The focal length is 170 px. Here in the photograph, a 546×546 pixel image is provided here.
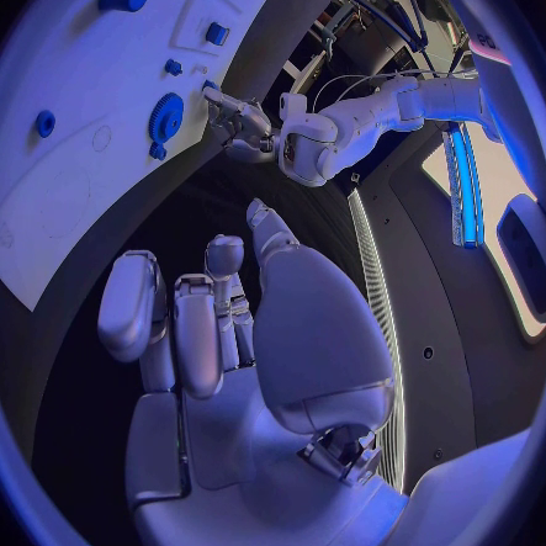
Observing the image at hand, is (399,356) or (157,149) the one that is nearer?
(157,149)

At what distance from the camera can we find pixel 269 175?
1.320 meters

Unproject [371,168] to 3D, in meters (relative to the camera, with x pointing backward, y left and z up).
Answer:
(-2.661, -1.925, 1.606)

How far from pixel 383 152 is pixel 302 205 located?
234.1cm

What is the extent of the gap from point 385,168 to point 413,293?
204.8cm

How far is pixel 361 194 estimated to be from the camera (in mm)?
2734

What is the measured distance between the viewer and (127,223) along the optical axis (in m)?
0.230

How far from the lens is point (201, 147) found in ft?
1.212

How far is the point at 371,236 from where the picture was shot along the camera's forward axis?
2.123m

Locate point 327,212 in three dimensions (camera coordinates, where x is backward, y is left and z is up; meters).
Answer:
(-1.881, -0.650, 0.574)

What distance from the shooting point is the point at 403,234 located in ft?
5.307

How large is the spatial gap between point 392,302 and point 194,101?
192.3cm

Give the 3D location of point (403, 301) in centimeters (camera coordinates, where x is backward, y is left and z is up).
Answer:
(-136.0, -130.0, -23.1)

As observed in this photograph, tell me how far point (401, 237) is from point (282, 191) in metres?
1.493

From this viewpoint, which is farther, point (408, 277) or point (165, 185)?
point (408, 277)

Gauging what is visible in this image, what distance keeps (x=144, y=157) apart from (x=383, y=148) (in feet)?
11.573

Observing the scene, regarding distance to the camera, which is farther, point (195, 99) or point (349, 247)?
point (349, 247)

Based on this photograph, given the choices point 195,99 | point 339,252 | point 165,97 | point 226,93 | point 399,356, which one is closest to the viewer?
point 165,97

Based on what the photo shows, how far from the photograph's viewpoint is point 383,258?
178.2 cm

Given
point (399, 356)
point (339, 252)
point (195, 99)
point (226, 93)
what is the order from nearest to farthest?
point (195, 99)
point (226, 93)
point (399, 356)
point (339, 252)

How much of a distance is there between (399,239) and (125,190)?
2.290 metres

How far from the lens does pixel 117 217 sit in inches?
7.59

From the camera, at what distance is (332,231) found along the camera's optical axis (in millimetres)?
1753
